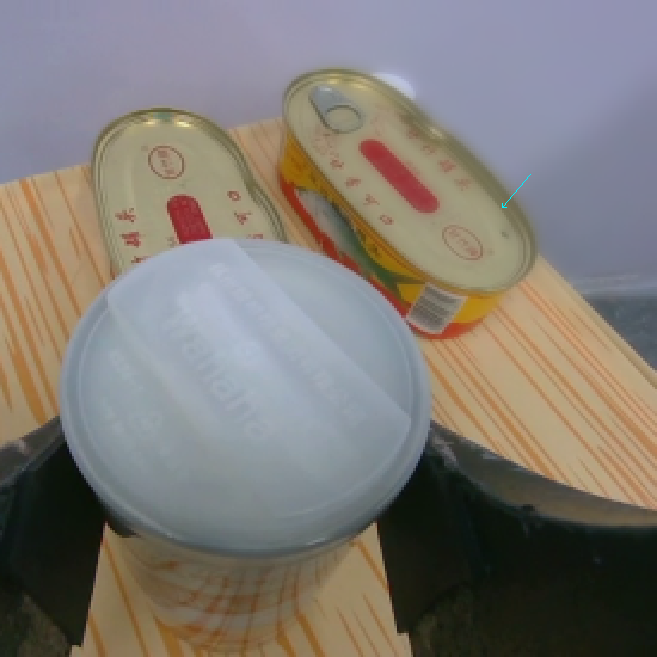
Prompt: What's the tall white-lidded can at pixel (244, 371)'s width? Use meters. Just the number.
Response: 0.065

